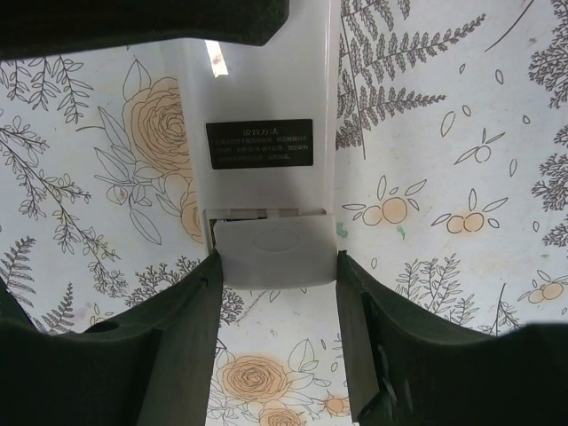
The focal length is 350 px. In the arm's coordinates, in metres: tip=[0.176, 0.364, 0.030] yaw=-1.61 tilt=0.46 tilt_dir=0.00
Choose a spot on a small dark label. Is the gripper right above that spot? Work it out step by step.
Small dark label: at (275, 142)
Spot straight below the gripper: (281, 261)
Offset right in the picture ≈ -0.002 m
Offset up in the picture ≈ 0.053 m
Picture right, in the arm's axes = (cos(yaw), sin(yaw)) = (cos(-1.61), sin(-1.61)) = (-0.039, -0.999)
Picture up, in the arm's axes = (-sin(yaw), cos(yaw)) = (0.999, -0.039)
Move = offset right × picture right + offset up × picture up = -0.002 × (-0.039, -0.999) + 0.053 × (0.999, -0.039) = (0.053, 0.000) m
Target = tip + move = (0.176, 0.364) + (0.053, 0.000) = (0.229, 0.364) m
Length of the move = √(0.053² + 0.000²) = 0.053 m
Lined up (within 0.02 m)? 0.053 ≥ 0.02, so no
